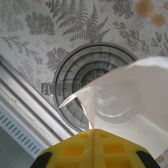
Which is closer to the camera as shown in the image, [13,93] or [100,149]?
[100,149]

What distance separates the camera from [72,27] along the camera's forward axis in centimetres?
31.4

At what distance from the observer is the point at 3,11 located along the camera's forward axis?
0.324 meters

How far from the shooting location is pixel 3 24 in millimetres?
327

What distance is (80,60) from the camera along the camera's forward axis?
159mm

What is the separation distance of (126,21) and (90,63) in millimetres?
199

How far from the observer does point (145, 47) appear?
0.304m

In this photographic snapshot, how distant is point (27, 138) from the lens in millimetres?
346

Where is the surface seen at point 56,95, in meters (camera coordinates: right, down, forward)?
(-0.030, 0.013, 0.154)

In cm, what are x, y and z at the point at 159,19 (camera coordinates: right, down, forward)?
(17.1, -14.7, 29.6)

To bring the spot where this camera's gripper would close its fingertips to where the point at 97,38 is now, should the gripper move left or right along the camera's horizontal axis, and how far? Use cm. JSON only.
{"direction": "right", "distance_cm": 2.4}

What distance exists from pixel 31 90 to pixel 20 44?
0.110m

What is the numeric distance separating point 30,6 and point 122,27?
21.6 cm

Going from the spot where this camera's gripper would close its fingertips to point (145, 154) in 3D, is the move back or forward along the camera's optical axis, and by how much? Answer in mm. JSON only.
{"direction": "back", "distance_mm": 35}

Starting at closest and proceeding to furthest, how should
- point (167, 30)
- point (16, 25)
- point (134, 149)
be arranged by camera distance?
point (134, 149)
point (167, 30)
point (16, 25)

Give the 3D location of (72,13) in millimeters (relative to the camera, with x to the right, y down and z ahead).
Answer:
(-26, -160, 312)

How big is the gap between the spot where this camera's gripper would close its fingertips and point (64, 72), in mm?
85

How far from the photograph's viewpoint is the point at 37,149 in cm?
34.7

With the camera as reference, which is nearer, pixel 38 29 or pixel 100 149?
pixel 100 149

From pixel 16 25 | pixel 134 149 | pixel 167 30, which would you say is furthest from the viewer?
pixel 16 25

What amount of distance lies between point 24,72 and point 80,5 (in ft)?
0.660

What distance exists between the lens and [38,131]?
341 mm

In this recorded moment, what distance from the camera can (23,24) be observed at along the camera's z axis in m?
0.323

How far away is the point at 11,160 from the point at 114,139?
0.382 metres

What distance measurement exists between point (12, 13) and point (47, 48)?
0.374ft

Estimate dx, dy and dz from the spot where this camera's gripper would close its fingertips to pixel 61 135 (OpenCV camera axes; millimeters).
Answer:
(-62, 90, 245)
